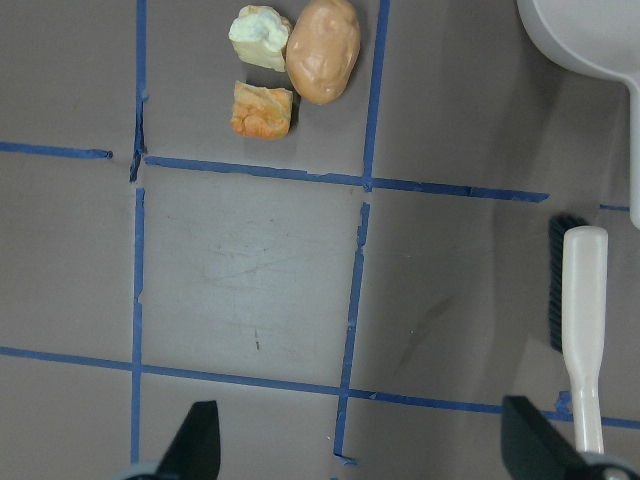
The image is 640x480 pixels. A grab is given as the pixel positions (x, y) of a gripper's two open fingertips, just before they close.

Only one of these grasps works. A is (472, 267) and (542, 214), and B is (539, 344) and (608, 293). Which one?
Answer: B

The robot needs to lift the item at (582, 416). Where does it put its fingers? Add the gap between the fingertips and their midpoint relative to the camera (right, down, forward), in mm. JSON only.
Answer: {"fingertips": [[531, 331], [611, 344]], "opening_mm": 81, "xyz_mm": [250, 97, 466]}

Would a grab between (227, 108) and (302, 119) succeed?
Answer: Yes

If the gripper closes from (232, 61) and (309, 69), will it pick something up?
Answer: No

